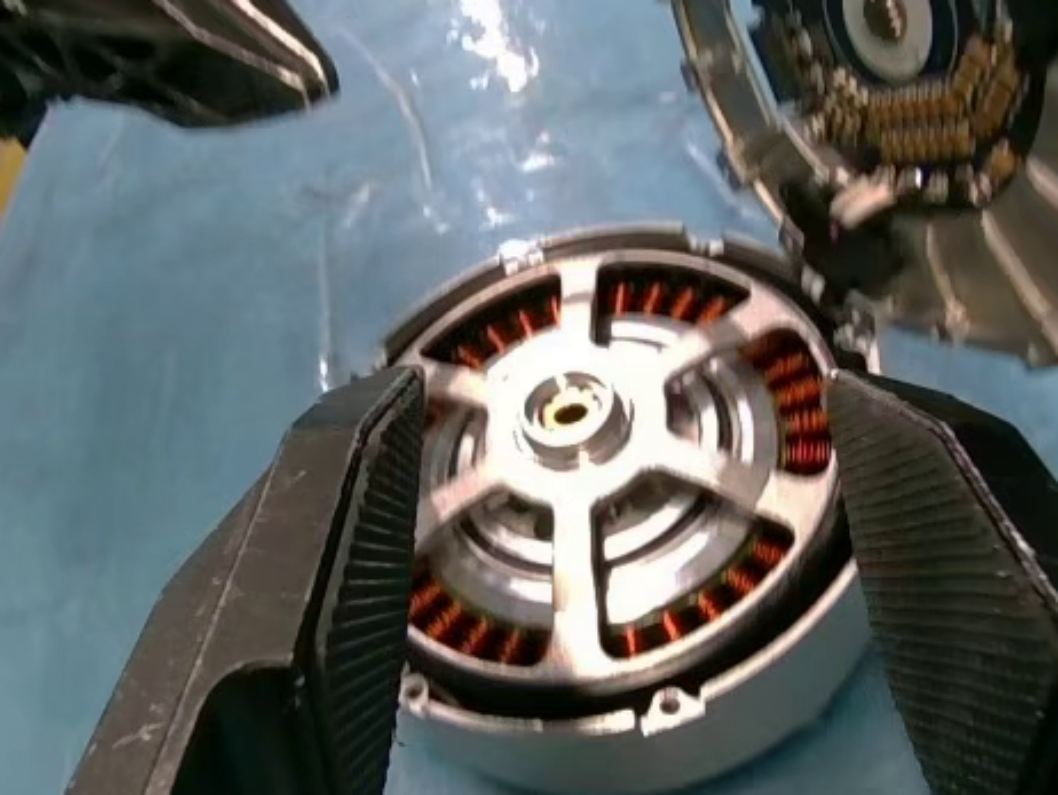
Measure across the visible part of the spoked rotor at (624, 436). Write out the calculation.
Actual size ~ 9.2 cm
Edges: (618, 228), (637, 794)
Size in pixels = sqrt((637 - 618)**2 + (794 - 228)**2) = 566 px
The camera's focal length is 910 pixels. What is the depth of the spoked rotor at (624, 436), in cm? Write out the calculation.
Distance = focal length * actual size / size in pixels = 910 * 9.2 / 566 = 14.8 cm
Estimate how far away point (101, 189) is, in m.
0.313
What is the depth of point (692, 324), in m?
0.151
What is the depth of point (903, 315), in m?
0.131
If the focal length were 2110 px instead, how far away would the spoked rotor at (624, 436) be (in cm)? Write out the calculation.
Distance = focal length * actual size / size in pixels = 2110 * 9.2 / 566 = 34.3 cm
